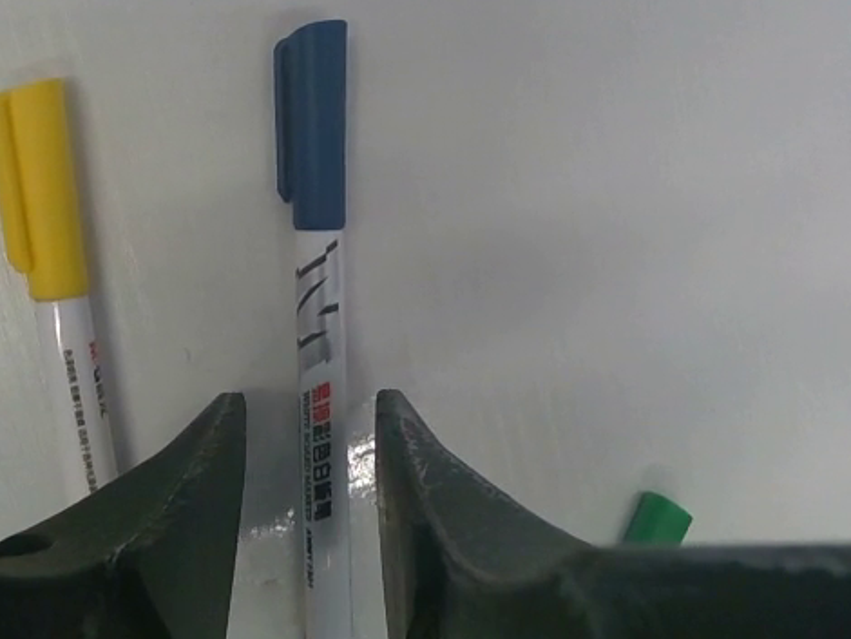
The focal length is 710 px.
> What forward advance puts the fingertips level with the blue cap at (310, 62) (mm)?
Approx. 44 millimetres.
